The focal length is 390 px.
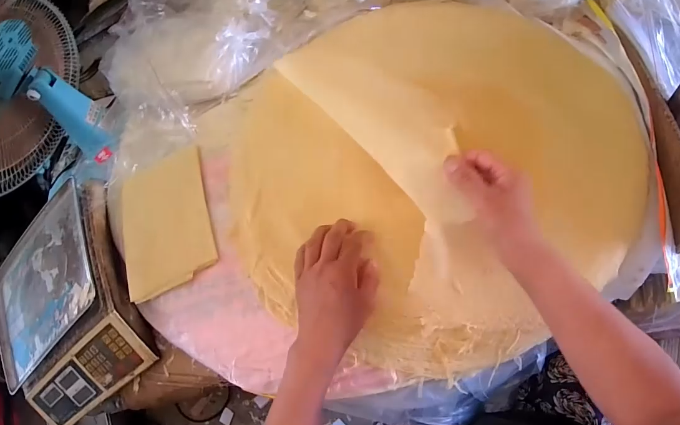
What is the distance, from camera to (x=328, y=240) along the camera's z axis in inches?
16.07

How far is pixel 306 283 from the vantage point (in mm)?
386

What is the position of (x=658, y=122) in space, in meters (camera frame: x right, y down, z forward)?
(0.429, -0.149, 0.392)

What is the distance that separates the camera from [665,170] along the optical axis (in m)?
0.390

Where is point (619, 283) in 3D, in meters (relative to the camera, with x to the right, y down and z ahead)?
(0.345, 0.081, 0.382)

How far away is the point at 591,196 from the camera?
378mm

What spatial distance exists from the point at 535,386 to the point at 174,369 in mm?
515

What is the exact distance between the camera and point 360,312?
0.370 m

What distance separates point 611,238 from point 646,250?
0.081 meters

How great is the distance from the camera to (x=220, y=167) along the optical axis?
54.2 centimetres

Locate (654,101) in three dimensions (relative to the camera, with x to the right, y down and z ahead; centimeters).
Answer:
(42.9, -18.2, 39.7)

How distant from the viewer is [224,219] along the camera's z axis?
503 mm

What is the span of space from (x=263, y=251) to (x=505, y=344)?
305 millimetres

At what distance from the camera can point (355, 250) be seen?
1.292ft

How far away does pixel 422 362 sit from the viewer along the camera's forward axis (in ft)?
1.280

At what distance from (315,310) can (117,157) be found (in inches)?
18.42
